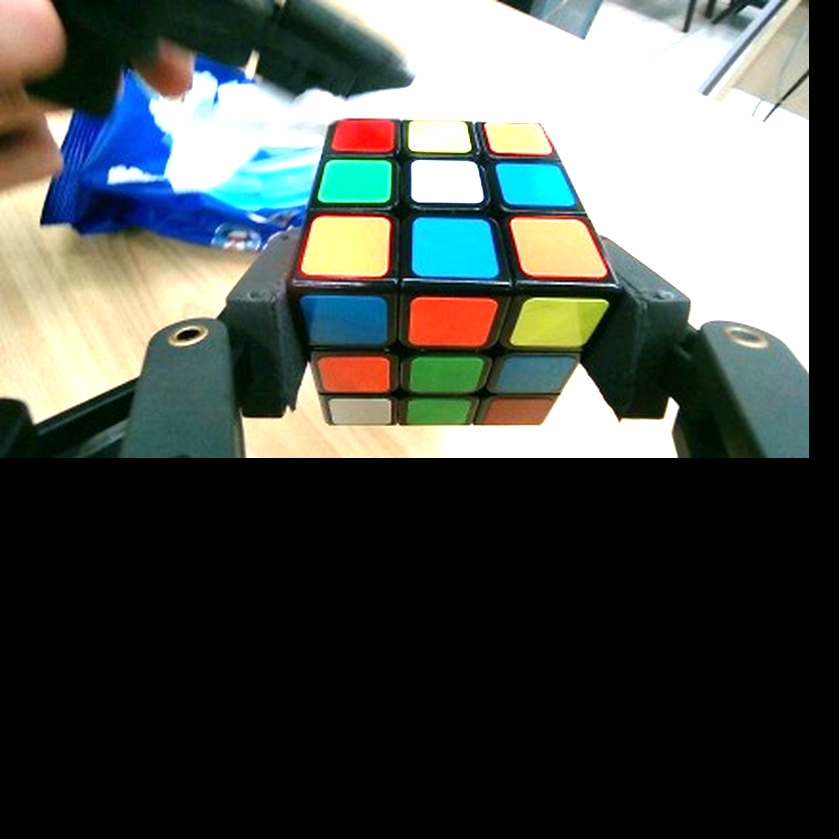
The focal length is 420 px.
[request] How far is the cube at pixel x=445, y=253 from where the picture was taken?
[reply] Roughly 0.066 metres.
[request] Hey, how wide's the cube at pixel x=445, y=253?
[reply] That'd be about 0.050 metres.
